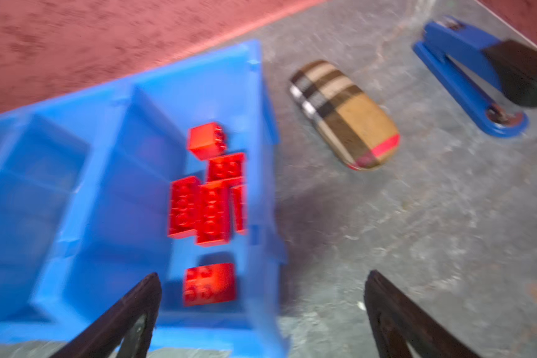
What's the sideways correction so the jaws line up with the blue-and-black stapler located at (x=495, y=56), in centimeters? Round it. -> 22cm right.
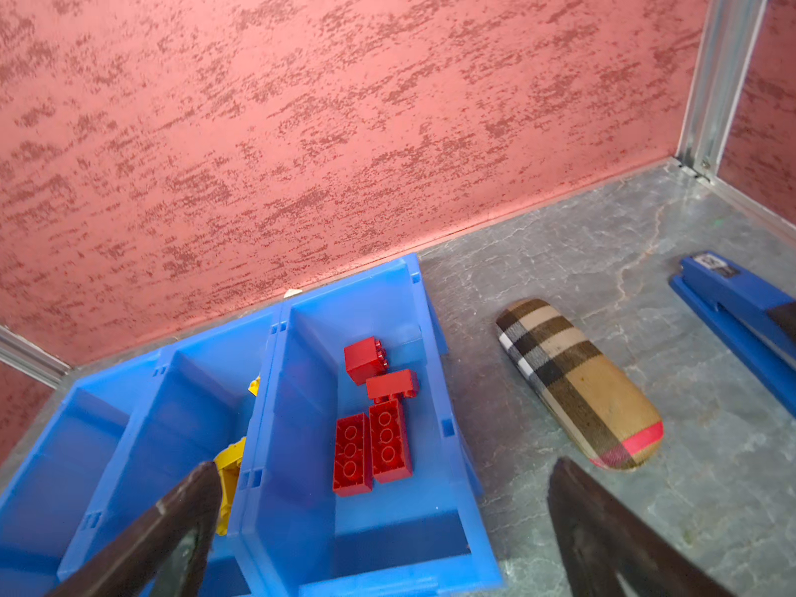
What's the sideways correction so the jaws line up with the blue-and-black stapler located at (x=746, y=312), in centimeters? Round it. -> 29cm right.
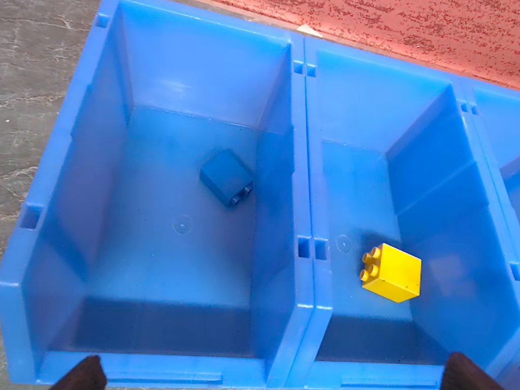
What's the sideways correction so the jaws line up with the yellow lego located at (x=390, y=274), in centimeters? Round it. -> 10cm right.
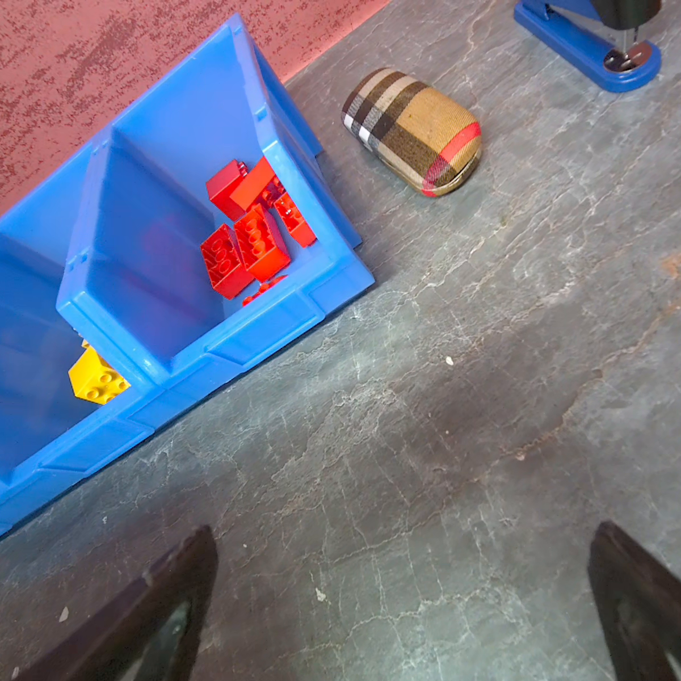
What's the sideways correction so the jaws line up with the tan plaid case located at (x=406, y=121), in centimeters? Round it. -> 1cm right.
